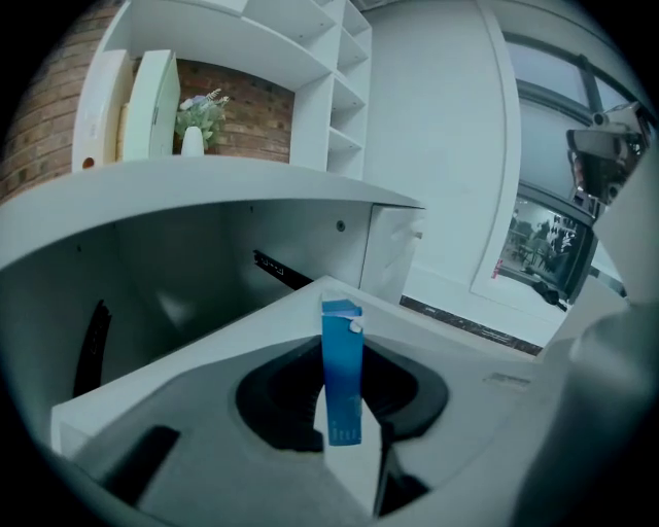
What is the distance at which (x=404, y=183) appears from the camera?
2.853 feet

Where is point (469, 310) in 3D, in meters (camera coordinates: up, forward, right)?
(-0.333, 0.851, 0.949)

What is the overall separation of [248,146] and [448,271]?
4.274ft

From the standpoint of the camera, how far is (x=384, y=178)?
0.93 metres

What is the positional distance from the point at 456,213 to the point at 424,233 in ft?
0.76

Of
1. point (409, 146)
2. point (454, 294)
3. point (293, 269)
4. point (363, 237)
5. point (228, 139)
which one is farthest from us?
point (454, 294)

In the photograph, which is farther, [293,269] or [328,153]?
[328,153]

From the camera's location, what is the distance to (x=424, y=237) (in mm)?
908

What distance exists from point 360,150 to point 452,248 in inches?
30.99

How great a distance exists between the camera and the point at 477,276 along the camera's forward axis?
30.38 inches

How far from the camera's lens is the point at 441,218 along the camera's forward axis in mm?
816

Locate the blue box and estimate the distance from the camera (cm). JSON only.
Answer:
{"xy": [342, 382], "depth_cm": 8.4}

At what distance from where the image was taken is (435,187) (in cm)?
77.8

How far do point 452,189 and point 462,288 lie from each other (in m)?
0.64

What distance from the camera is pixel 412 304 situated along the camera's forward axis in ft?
3.59

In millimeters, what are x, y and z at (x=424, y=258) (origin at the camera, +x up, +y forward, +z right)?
(25, 950, 615)

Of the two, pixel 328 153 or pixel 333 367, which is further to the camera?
pixel 328 153

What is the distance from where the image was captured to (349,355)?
82mm
